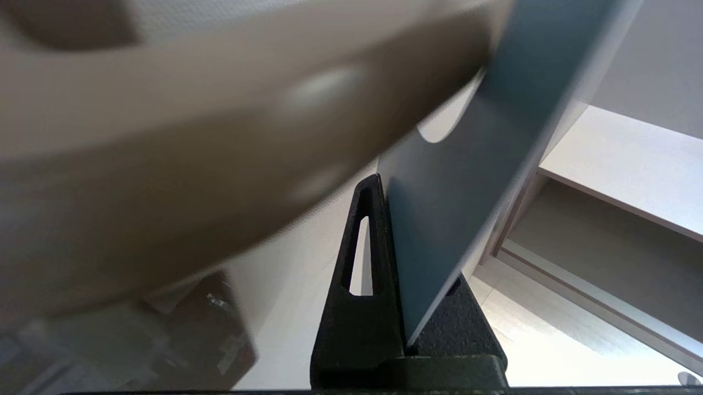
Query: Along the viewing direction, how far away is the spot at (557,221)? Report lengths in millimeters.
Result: 1280
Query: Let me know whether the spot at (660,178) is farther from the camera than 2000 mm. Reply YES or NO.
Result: NO.
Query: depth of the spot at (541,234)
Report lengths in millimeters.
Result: 1240
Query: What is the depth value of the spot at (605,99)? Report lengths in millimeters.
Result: 1177
